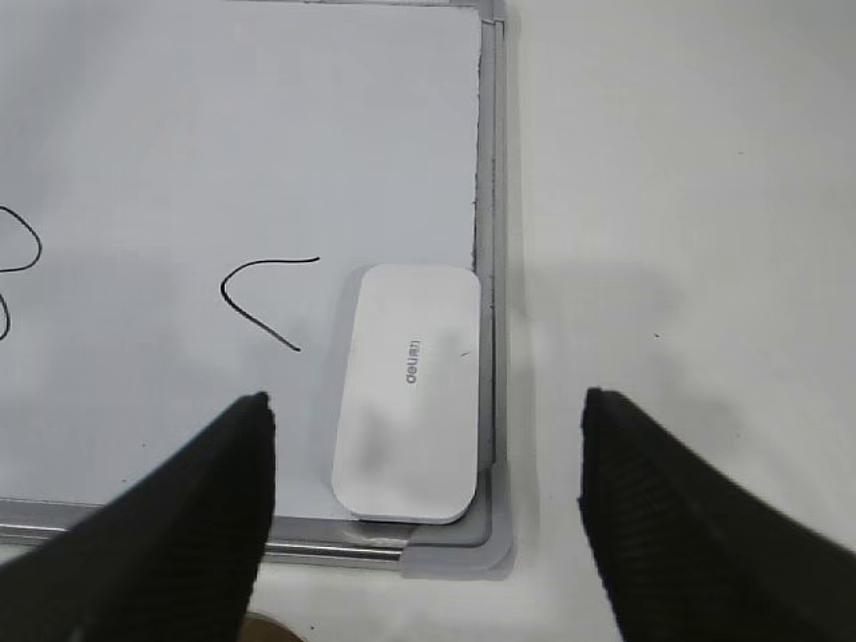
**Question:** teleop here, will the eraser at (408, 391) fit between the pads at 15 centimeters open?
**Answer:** Yes.

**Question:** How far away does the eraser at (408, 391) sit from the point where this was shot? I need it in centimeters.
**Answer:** 29.8

